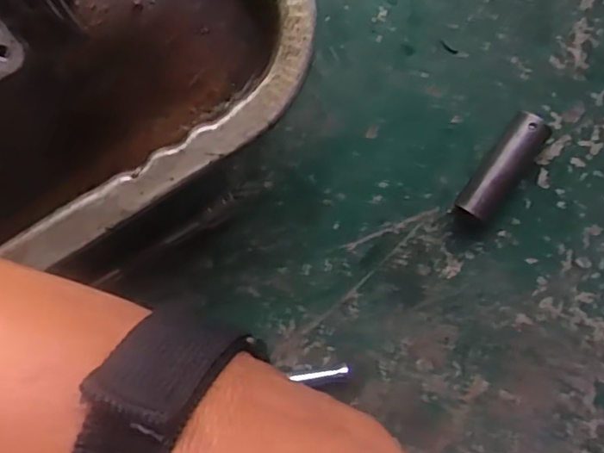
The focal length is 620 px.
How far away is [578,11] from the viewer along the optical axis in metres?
0.43

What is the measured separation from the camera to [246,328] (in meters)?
0.45

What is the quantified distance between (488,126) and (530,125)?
0.097ft

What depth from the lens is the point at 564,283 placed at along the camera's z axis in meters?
0.46

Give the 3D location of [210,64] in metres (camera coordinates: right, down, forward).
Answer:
(-0.062, -0.110, 0.421)

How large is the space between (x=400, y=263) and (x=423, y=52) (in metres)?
0.15

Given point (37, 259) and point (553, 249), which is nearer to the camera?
point (37, 259)

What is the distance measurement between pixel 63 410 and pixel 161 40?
0.33 metres

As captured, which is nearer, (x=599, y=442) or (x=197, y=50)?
(x=197, y=50)

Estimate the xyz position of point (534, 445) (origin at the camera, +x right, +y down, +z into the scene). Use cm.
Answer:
(17.9, 16.8, 47.8)

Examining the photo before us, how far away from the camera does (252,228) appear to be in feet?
1.46

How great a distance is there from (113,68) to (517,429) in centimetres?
39.5

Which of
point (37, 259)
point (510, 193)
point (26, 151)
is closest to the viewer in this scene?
point (37, 259)

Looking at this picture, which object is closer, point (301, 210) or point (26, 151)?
point (26, 151)

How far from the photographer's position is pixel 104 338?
0.15 m

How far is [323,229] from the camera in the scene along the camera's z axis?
1.476ft

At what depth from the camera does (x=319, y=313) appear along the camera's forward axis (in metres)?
0.46

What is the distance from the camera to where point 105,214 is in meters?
0.33

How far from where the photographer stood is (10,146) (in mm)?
396

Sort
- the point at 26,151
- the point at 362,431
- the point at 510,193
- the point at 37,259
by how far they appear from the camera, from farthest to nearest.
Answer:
1. the point at 510,193
2. the point at 26,151
3. the point at 37,259
4. the point at 362,431

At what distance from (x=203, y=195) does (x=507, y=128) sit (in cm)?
21.7

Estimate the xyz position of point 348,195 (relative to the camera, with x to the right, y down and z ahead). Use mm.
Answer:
(33, -22, 446)

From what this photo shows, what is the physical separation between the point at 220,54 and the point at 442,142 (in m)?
0.17
